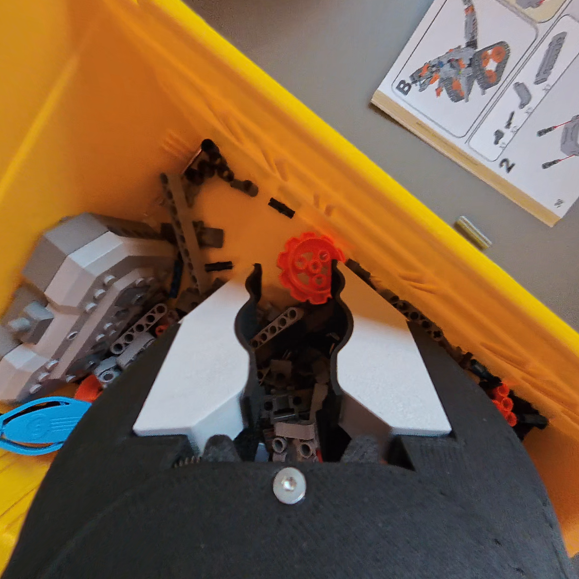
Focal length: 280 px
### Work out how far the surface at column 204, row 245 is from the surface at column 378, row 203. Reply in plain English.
The distance is about 12.4 cm.

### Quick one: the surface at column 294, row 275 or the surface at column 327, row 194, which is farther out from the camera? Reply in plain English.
The surface at column 294, row 275 is farther.

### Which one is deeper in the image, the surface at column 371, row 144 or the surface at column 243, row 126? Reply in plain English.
The surface at column 371, row 144 is further.

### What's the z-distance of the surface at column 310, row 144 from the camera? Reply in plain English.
It's about 7.1 cm away.

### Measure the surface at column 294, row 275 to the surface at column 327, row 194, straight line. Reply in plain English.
Best guess: 5.3 cm.

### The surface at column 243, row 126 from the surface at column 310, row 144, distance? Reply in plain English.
Somewhere around 3.7 cm.

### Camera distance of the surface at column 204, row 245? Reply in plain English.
Estimated at 17.2 cm.

